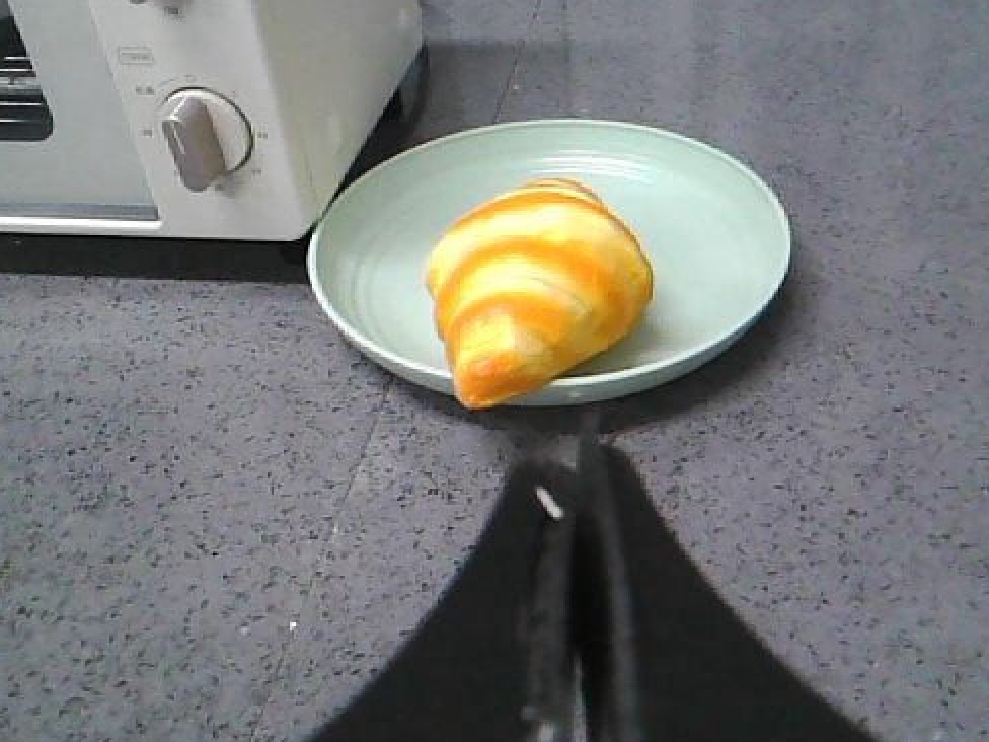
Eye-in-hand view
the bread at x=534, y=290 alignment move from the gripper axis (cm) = left by 1.1, then down by 5.3
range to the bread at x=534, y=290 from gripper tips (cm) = 21.0
